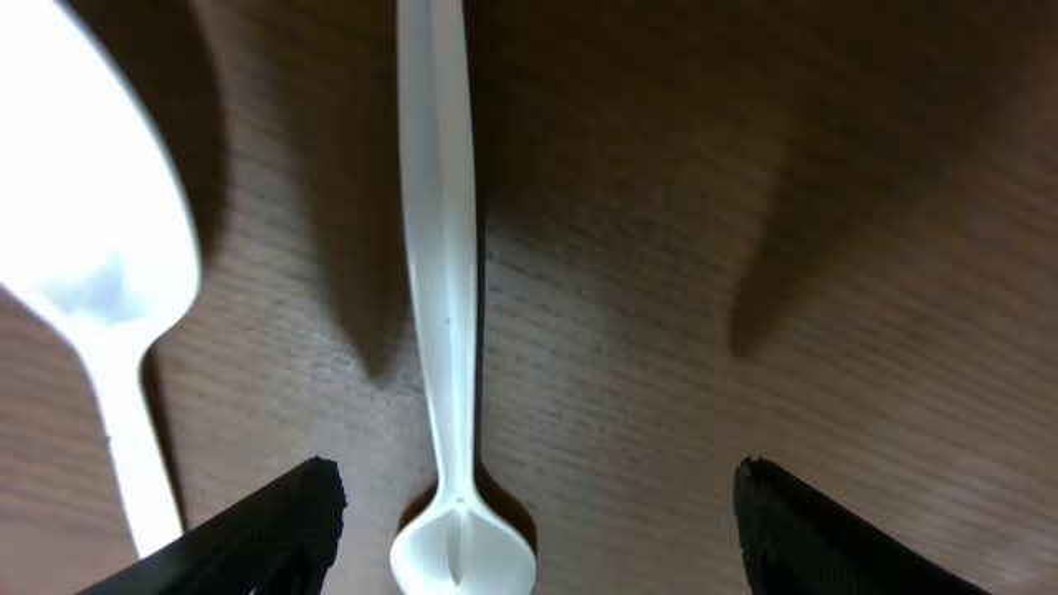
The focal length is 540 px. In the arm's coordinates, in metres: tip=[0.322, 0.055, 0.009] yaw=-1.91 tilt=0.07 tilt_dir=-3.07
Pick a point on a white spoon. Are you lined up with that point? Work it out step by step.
White spoon: at (96, 233)
Where the gripper would land: (526, 404)
Gap right in the picture ≈ -0.071 m
Gap up in the picture ≈ 0.041 m
Picture right, in the arm's axes = (cos(yaw), sin(yaw)) = (cos(-1.91), sin(-1.91)) = (-0.333, -0.943)
Picture up, in the arm's axes = (-sin(yaw), cos(yaw)) = (0.943, -0.333)
Move = gap right × picture right + gap up × picture up = -0.071 × (-0.333, -0.943) + 0.041 × (0.943, -0.333) = (0.062, 0.053) m
New position = tip + move = (0.322, 0.055) + (0.062, 0.053) = (0.384, 0.108) m
Length of the move = √(0.062² + 0.053²) = 0.082 m
Lined up (within 0.02 m)? 0.082 ≥ 0.02, so no
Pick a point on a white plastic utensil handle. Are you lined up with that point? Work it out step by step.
White plastic utensil handle: at (111, 366)
Where the gripper would land: (526, 404)
Gap right in the picture ≈ -0.082 m
Gap up in the picture ≈ 0.011 m
Picture right, in the arm's axes = (cos(yaw), sin(yaw)) = (cos(-1.91), sin(-1.91)) = (-0.333, -0.943)
Picture up, in the arm's axes = (-sin(yaw), cos(yaw)) = (0.943, -0.333)
Move = gap right × picture right + gap up × picture up = -0.082 × (-0.333, -0.943) + 0.011 × (0.943, -0.333) = (0.038, 0.074) m
New position = tip + move = (0.322, 0.055) + (0.038, 0.074) = (0.360, 0.129) m
Length of the move = √(0.038² + 0.074²) = 0.083 m
Lined up (within 0.02 m)? 0.083 ≥ 0.02, so no
